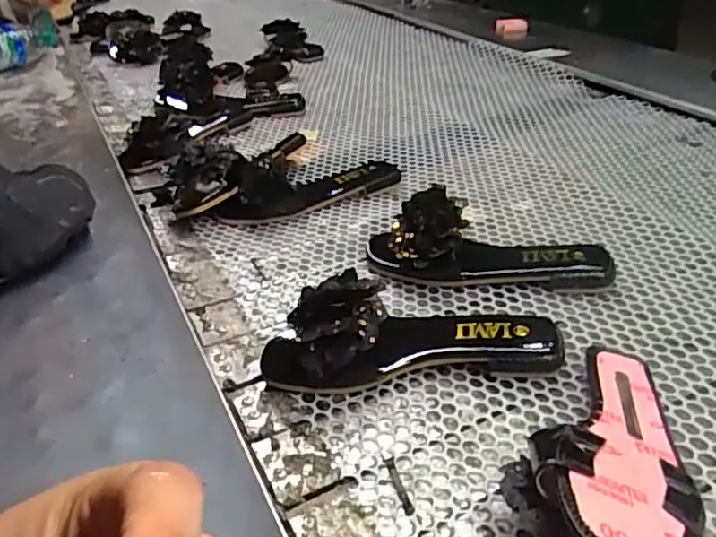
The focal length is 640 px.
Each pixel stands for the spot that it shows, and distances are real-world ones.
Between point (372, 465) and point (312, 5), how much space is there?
8.074ft

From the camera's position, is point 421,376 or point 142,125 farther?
point 142,125

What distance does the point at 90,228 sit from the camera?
0.75 m

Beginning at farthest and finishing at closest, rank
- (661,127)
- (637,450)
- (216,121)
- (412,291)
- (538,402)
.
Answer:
(216,121) > (661,127) > (412,291) > (538,402) > (637,450)

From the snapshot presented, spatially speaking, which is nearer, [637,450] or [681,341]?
[637,450]

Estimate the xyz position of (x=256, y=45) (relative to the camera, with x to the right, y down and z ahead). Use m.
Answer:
(-0.283, -0.626, 1.790)

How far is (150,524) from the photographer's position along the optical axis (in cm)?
15.8

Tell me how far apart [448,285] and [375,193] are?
25.8 centimetres

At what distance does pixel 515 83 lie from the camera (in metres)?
1.25

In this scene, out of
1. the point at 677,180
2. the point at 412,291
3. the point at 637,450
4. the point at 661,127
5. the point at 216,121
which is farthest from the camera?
the point at 216,121

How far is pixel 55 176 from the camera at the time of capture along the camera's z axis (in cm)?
77.5

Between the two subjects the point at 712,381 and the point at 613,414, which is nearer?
the point at 613,414

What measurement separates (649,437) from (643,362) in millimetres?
111

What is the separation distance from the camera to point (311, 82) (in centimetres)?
141.6

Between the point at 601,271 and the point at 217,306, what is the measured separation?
383 mm

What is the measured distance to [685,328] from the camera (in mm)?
569

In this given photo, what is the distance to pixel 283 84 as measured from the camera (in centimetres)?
144.0

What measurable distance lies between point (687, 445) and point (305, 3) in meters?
2.55

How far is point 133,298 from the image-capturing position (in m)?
0.62

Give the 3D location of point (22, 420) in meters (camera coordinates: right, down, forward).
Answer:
(-0.254, 0.115, 0.491)

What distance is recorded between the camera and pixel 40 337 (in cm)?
58.0

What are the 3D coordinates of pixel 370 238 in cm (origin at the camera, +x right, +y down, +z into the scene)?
(1.5, -3.6, 74.9)

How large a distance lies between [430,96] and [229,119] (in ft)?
1.23
